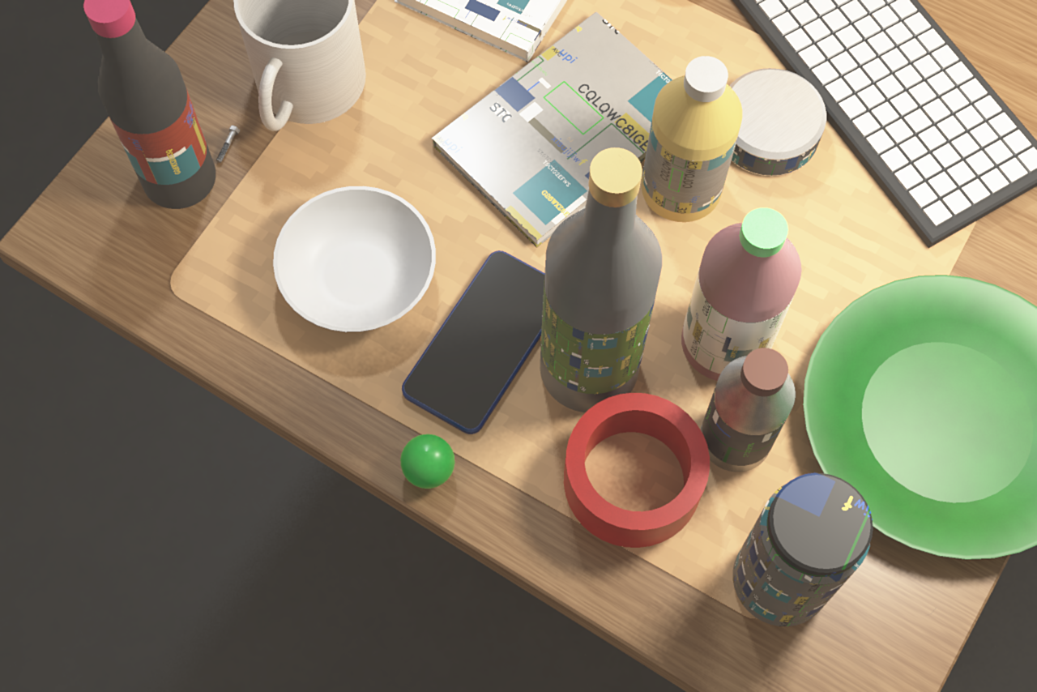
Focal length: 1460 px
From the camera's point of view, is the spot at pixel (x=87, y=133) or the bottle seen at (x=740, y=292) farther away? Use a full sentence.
Checking the bottle seen at (x=740, y=292) against the spot at pixel (x=87, y=133), the farther from the camera turns out to be the spot at pixel (x=87, y=133).

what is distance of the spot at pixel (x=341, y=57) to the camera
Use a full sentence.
From where the picture was taken, the spot at pixel (x=341, y=57) is about 113.9 cm away.

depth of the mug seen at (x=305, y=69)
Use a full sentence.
Looking through the camera, the mug seen at (x=305, y=69) is about 112.8 cm away.

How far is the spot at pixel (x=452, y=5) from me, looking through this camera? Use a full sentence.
The spot at pixel (x=452, y=5) lies at roughly 122.6 cm from the camera.

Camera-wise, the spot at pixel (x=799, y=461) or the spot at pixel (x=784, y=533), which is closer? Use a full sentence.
Of the spot at pixel (x=799, y=461) and the spot at pixel (x=784, y=533), the camera is closer to the spot at pixel (x=784, y=533).

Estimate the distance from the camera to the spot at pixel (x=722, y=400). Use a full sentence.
The z-distance from the camera to the spot at pixel (x=722, y=400) is 100.1 cm.

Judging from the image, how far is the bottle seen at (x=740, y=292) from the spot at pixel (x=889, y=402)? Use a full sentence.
From the bottle seen at (x=740, y=292) to the spot at pixel (x=889, y=402) it is 19.3 cm.

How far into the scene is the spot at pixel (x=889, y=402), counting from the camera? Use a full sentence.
As far as I can tell, the spot at pixel (x=889, y=402) is 110.4 cm from the camera.

